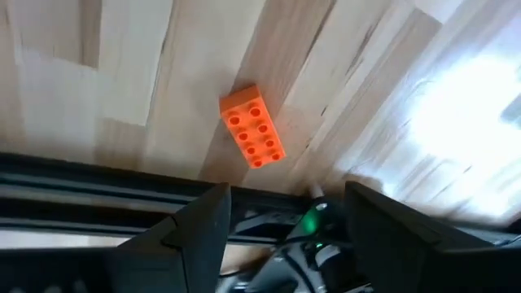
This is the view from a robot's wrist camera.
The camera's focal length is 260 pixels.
The lateral offset of the orange-red block located at 245,114 from the gripper fingertips is 26 millimetres to the left.
Looking down the gripper's axis, the fingertips are behind the orange-red block located at 245,114 by 97 millimetres.
In the eye-in-hand camera, the up/down gap between the gripper's aim and the orange-red block located at 245,114 is 9 millimetres up.
